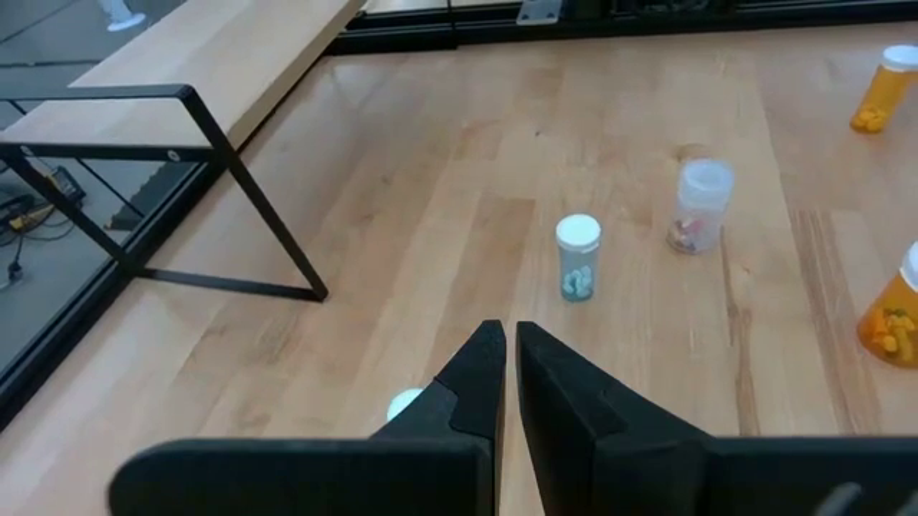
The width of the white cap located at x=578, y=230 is 25 mm.
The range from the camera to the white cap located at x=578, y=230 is 283 mm.
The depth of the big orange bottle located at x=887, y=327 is 250 mm.
